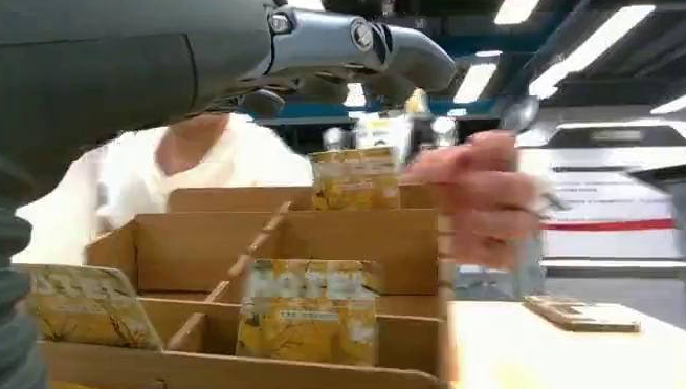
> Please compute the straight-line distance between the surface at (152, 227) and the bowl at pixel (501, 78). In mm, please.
No bowl in view, so I can't say.
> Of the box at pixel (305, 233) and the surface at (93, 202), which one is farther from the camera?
The surface at (93, 202) is more distant.
